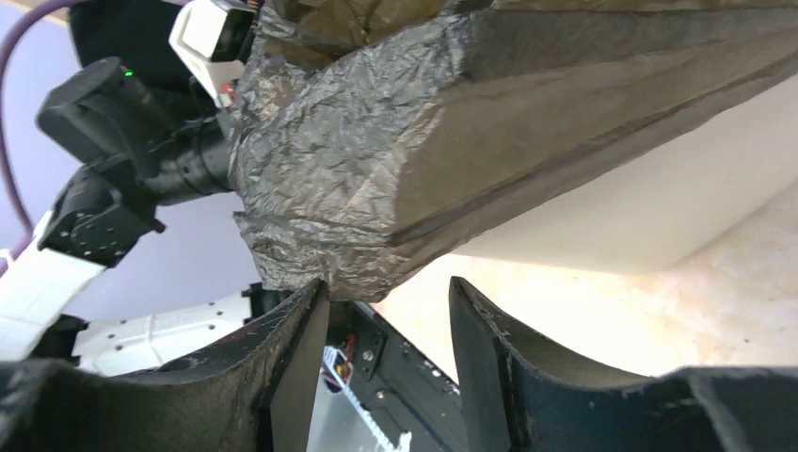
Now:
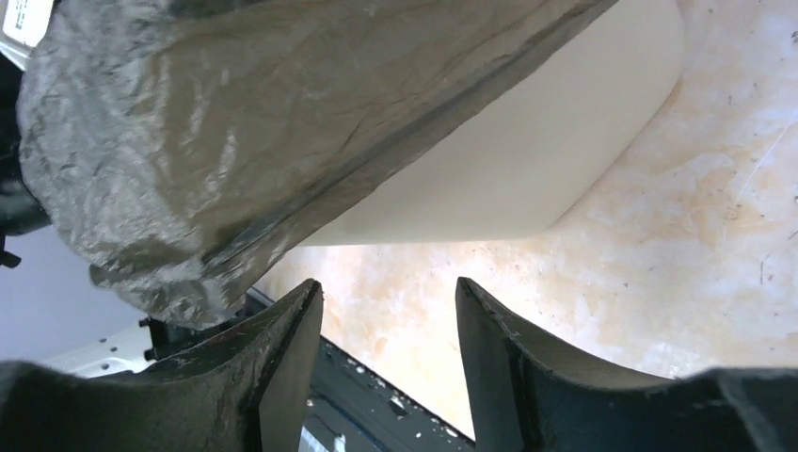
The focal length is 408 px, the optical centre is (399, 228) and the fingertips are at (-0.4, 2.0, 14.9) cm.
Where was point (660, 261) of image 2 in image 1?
[792, 323]
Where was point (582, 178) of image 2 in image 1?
[714, 225]
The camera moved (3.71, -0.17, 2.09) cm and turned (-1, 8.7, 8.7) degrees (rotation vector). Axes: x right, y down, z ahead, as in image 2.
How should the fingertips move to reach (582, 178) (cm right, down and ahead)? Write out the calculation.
In image 1: (714, 225)
Lens distortion: small, but there's too little parallax to triangulate reliably
Depth by eye ≈ 24.7 cm
Right of the camera = (x − centre x) × depth / focal length = (582 − 399) × 24.7 / 408 = 11.1 cm
Down from the camera = (y − centre y) × depth / focal length = (178 − 228) × 24.7 / 408 = -3.0 cm
Offset = (right, down, depth) − fingertips = (11.1, -3.0, 24.7) − (-0.4, 2.0, 14.9) = (11.5, -5.0, 9.8) cm
If I closed now, would that point be between the fingertips? no
